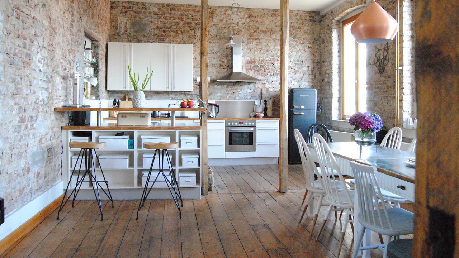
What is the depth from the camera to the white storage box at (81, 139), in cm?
418.0
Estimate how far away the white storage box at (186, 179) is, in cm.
430.9
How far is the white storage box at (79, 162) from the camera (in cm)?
415.2
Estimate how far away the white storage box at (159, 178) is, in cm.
427.3
